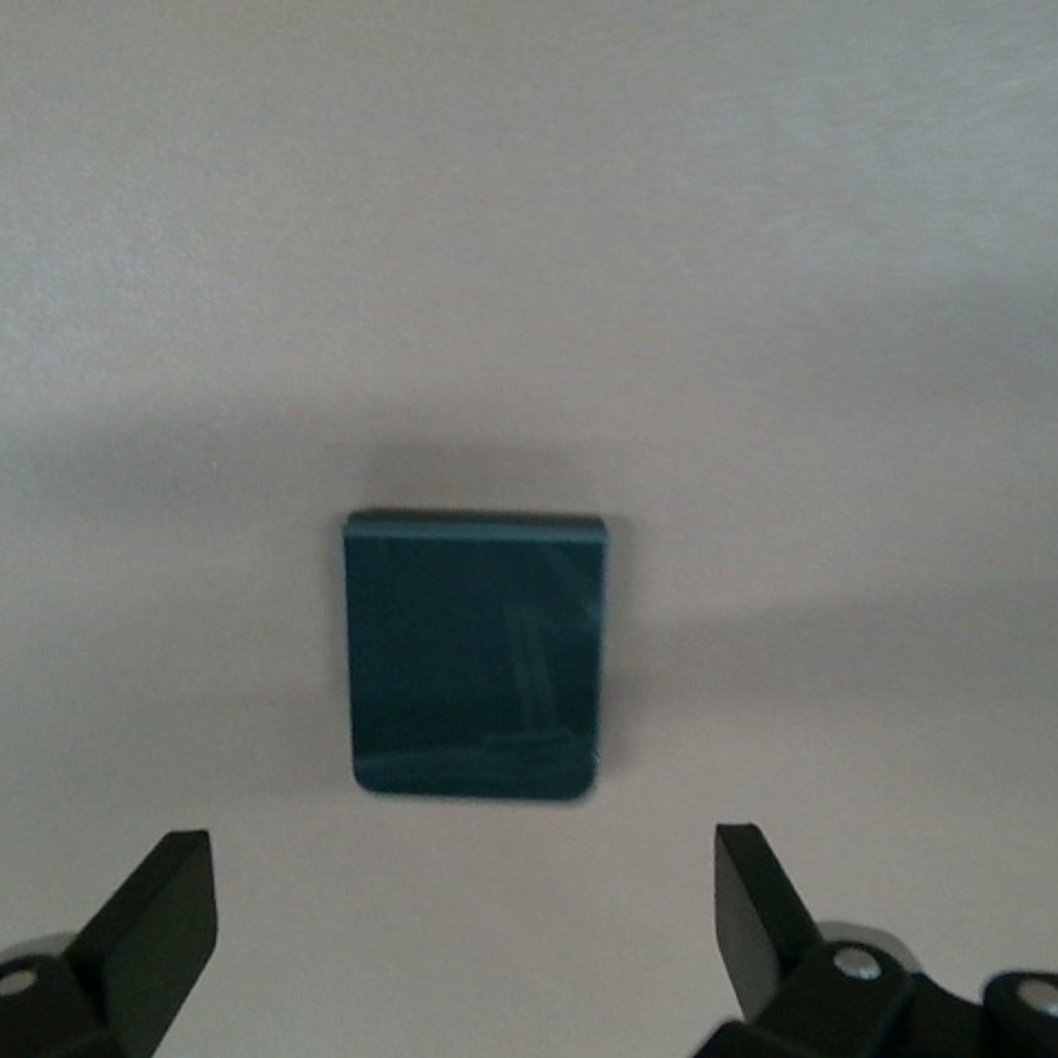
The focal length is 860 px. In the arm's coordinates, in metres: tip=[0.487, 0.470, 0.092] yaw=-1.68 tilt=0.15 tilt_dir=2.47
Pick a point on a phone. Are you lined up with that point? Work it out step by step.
Phone: pixel (474, 653)
Spot straight below the gripper: (500, 688)
Gap right in the image ≈ -0.006 m
Gap up in the image ≈ 0.010 m
Image right, in the arm's axes = (cos(yaw), sin(yaw)) = (cos(-1.68), sin(-1.68)) = (-0.109, -0.994)
Image up, in the arm's axes = (-sin(yaw), cos(yaw)) = (0.994, -0.109)
Move = gap right * image right + gap up * image up = -0.006 * (-0.109, -0.994) + 0.010 * (0.994, -0.109) = (0.011, 0.005) m
Target = tip + move = (0.487, 0.470) + (0.011, 0.005) = (0.498, 0.475) m
Distance to move = sqrt(0.011^2 + 0.005^2) = 0.012 m
Lined up (within 0.02 m)? 0.012 < 0.02, so yes
